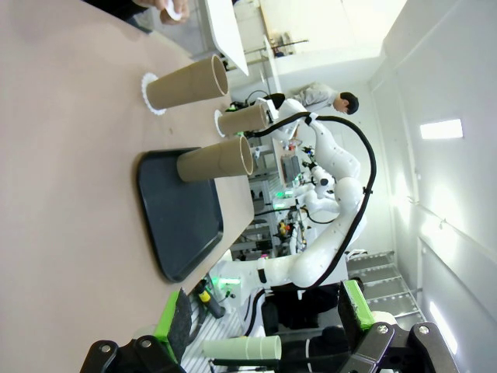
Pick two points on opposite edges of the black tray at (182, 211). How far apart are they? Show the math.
Physical size ~ 26.2 cm
Opposite edges: (168, 150), (195, 266)
Size in pixels = sqrt((195 - 168)**2 + (266 - 150)**2) = 119 px
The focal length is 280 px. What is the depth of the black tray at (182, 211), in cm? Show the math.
Depth = focal length * physical size / size in pixels = 280 * 26.2 / 119 = 61.6 cm
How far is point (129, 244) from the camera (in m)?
0.431
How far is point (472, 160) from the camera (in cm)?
218.4
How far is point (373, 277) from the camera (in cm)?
463.3
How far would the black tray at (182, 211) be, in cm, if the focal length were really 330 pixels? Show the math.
Depth = focal length * physical size / size in pixels = 330 * 26.2 / 119 = 72.7 cm
